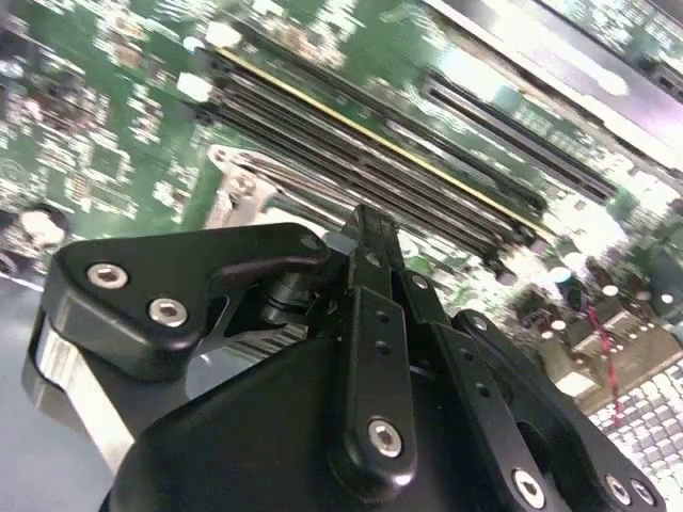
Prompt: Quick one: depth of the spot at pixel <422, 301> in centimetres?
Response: 11.9 cm

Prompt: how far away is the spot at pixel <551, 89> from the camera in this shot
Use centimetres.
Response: 9.2 cm

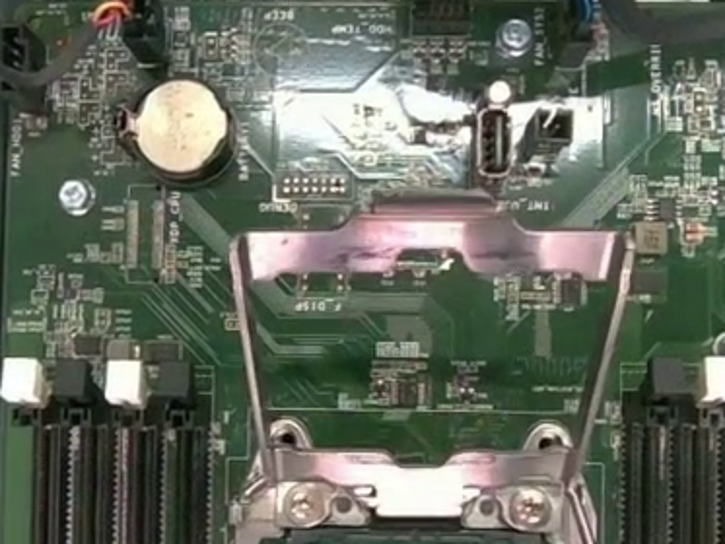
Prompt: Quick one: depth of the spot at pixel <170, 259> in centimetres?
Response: 16.9 cm

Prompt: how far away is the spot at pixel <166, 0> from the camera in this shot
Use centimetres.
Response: 17.7 cm

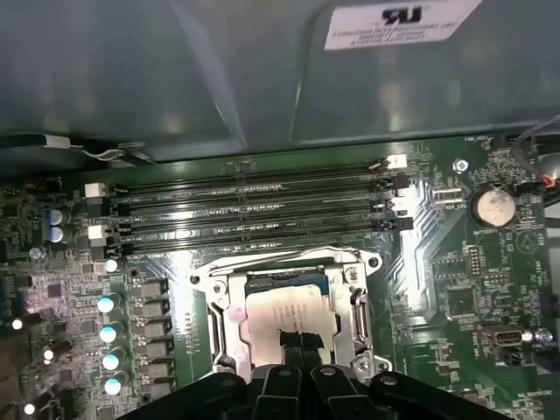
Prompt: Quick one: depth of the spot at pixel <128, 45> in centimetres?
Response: 7.7 cm

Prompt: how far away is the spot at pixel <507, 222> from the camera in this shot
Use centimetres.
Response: 18.2 cm

